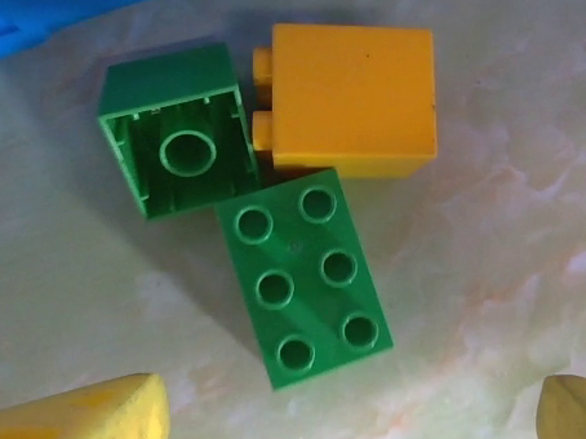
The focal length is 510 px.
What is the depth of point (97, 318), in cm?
13.6
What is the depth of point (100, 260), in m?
0.137
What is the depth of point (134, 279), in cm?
13.8
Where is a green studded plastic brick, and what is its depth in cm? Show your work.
Pixel: (303, 275)
Edges: (274, 187), (333, 367)
Apparent size = sqrt((333 - 274)**2 + (367 - 187)**2) = 189 px
True size ~ 4.6 cm
Depth = focal length * true size / apparent size = 510 * 4.6 / 189 = 12.4 cm
